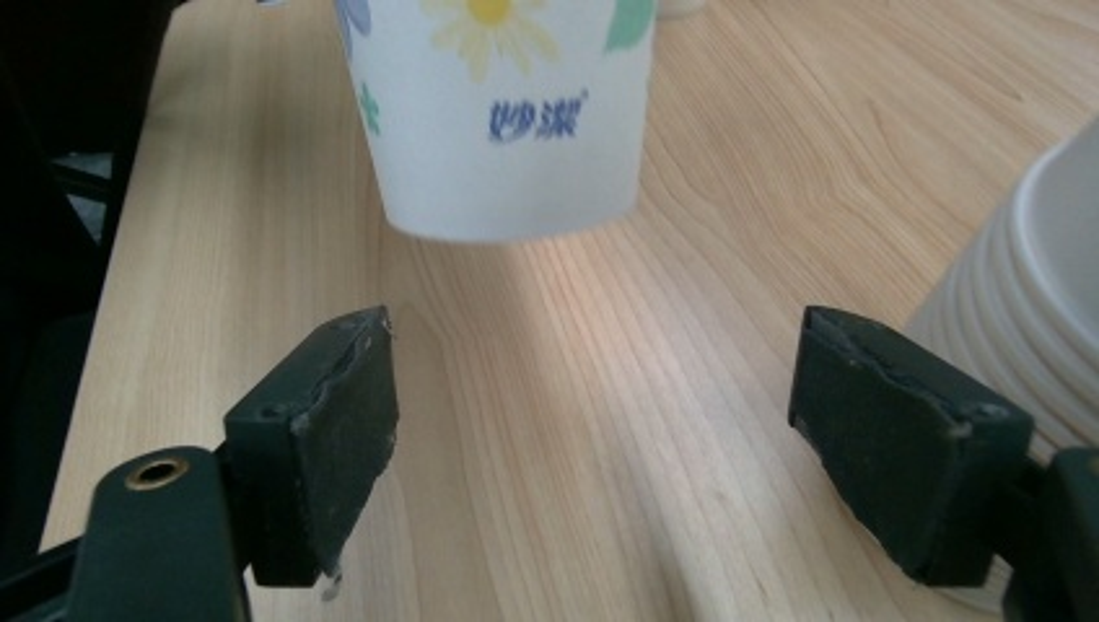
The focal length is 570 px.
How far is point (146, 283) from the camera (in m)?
0.239
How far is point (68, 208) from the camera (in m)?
0.352
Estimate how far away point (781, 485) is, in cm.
16.5
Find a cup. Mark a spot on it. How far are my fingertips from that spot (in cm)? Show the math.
Where the fingertips would meet: at (593, 343), depth: about 11.2 cm
Cup: at (501, 84), depth: about 8.6 cm
Ahead = object depth - fingertip depth = 8.6 - 11.2 = -2.6 cm
Right of the fingertips: about -1.6 cm
Down from the fingertips: about -4.1 cm
Straight-line distance = sqrt(ahead^2 + right^2 + down^2) = sqrt((-2.6)^2 + (-1.6)^2 + (-4.1)^2) = 5.1 cm
